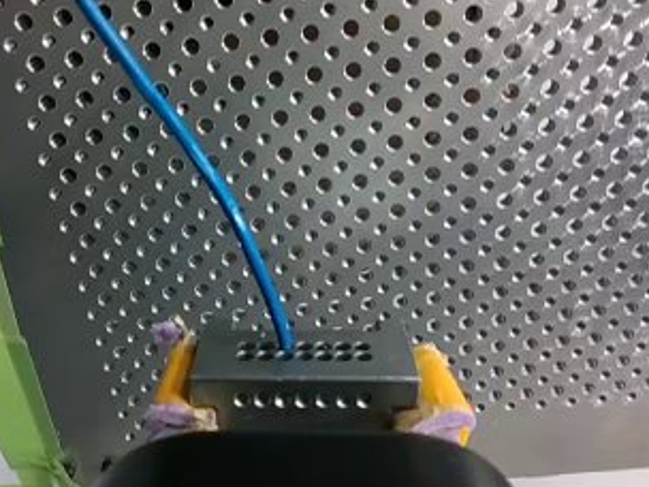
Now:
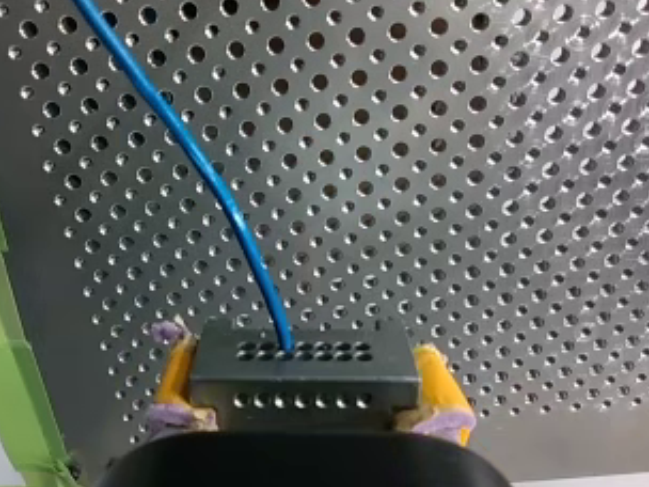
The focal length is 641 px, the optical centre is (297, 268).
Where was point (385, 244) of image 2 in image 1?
[380, 238]
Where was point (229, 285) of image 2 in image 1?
[225, 279]
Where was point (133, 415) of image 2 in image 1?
[128, 411]
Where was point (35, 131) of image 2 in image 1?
[30, 124]
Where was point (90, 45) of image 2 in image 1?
[85, 38]
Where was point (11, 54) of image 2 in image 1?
[7, 47]
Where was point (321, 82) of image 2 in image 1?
[315, 74]
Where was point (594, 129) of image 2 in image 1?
[587, 121]
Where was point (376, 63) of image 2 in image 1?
[370, 55]
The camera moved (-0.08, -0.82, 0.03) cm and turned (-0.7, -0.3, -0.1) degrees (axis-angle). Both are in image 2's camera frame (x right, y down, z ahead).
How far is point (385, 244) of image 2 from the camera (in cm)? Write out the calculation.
In image 1: (380, 238)
Lens distortion: small
Corrected for the turn = (380, 238) rotated by (0.7, 0.3, 0.1) degrees = (384, 230)
Shift in y = 230 - 244 = -14 px
Pixels from centre = 230 - 268 = -38 px
Depth = (focal length × move down - pixels from centre × move ahead) / shift = (641 × (-0.82) - (-38) × 0.03) / (-14) = (-525.62 - (-1.14)) / (-14) = -524.48 / (-14) = 37.5 cm
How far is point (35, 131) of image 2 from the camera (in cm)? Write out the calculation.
In image 1: (30, 124)
Lens distortion: small
Corrected for the turn = (30, 124) rotated by (0.7, 0.3, 0.1) degrees = (33, 116)
Shift in y = 116 - 131 = -15 px
Pixels from centre = 116 - 268 = -152 px
Depth = (focal length × move down - pixels from centre × move ahead) / shift = (641 × (-0.82) - (-152) × 0.03) / (-15) = (-525.62 - (-4.56)) / (-15) = -521.06 / (-15) = 34.7 cm
